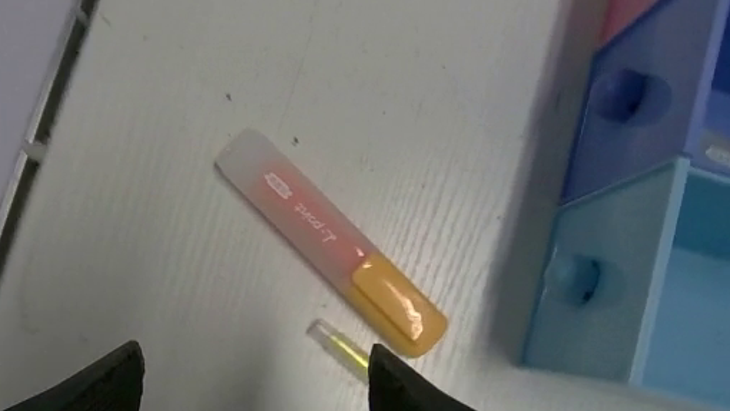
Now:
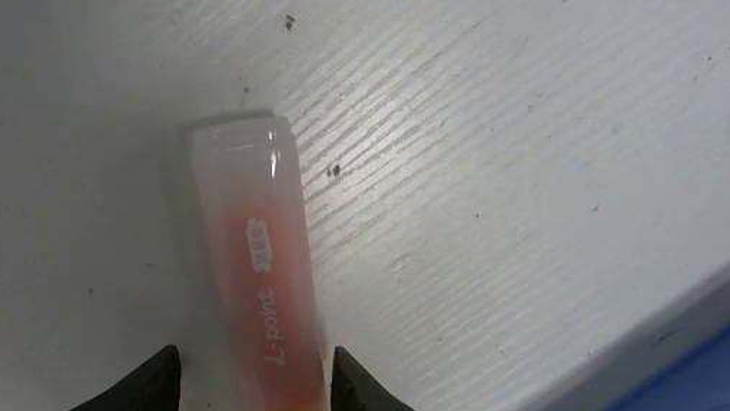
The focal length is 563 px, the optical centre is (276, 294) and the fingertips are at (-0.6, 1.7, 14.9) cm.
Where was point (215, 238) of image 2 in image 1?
[257, 198]
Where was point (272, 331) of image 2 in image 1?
[316, 224]
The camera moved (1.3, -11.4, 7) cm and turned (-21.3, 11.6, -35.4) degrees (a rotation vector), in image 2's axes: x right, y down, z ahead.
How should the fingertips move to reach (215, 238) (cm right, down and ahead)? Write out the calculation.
In image 1: (257, 198)
Lens distortion: small
Corrected for the turn = (257, 198) rotated by (21.3, -11.6, 35.4) degrees = (276, -63)
Disparity in y = -63 − 238 = -301 px
Pixels from centre = -63 − 294 = -357 px
Depth = (focal length × move down − pixels from centre × move ahead) / disparity = (563 × (-11.4) − (-357) × 7) / (-301) = (-6418.2 − (-2499)) / (-301) = -3919.2 / (-301) = 13.0 cm
Right of the camera = (x − centre x) × depth / focal length = (215 − 276) × 13.0 / 563 = -1.4 cm
Down from the camera = (y − centre y) × depth / focal length = (238 − 294) × 13.0 / 563 = -1.3 cm
Offset = (right, down, depth) − fingertips = (-1.4, -1.3, 13.0) − (-0.6, 1.7, 14.9) = (-0.8, -3.0, -1.9) cm
Between the fingers? no
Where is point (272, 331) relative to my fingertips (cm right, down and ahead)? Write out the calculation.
In image 1: (316, 224)
Lens distortion: small
Corrected for the turn = (316, 224) rotated by (21.3, -11.6, 35.4) degrees = (311, 10)
Disparity in y = 10 − 331 = -321 px
Pixels from centre = 10 − 294 = -284 px
Depth = (focal length × move down − pixels from centre × move ahead) / disparity = (563 × (-11.4) − (-284) × 7) / (-321) = (-6418.2 − (-1988)) / (-321) = -4430.2 / (-321) = 13.8 cm
Right of the camera = (x − centre x) × depth / focal length = (272 − 276) × 13.8 / 563 = -0.1 cm
Down from the camera = (y − centre y) × depth / focal length = (331 − 294) × 13.8 / 563 = 0.9 cm
Offset = (right, down, depth) − fingertips = (-0.1, 0.9, 13.8) − (-0.6, 1.7, 14.9) = (0.5, -0.8, -1.1) cm
Between the fingers? maybe
